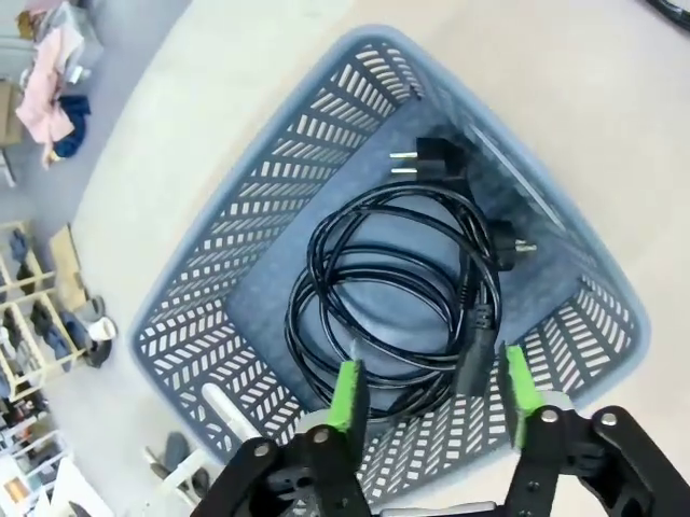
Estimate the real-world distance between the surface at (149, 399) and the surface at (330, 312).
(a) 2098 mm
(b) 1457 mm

(a) 2098 mm

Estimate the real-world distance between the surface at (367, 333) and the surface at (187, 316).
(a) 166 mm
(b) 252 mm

(a) 166 mm

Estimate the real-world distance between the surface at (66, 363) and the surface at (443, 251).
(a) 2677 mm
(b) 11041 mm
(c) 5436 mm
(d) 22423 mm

(a) 2677 mm

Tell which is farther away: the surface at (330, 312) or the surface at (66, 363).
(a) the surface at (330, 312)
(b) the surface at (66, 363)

(b) the surface at (66, 363)

